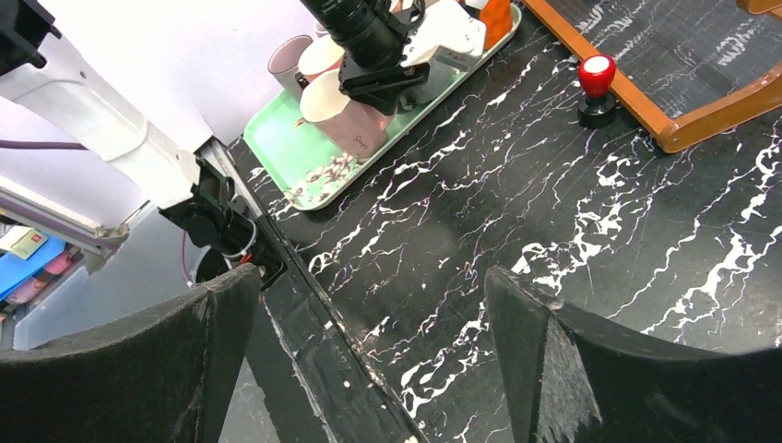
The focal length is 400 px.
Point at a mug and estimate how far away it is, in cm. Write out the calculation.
Location: (346, 119)
Edge pixels: (310, 85), (379, 148)
Size in pixels = sqrt((379 - 310)^2 + (148 - 85)^2) = 93 px
True size ≈ 12.3 cm
Depth = focal length * true size / size in pixels = 400 * 12.3 / 93 = 52.9 cm
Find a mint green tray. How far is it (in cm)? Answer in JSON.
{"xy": [311, 170], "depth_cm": 62.4}
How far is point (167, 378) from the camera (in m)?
0.088
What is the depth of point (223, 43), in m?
0.710
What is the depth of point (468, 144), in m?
0.524
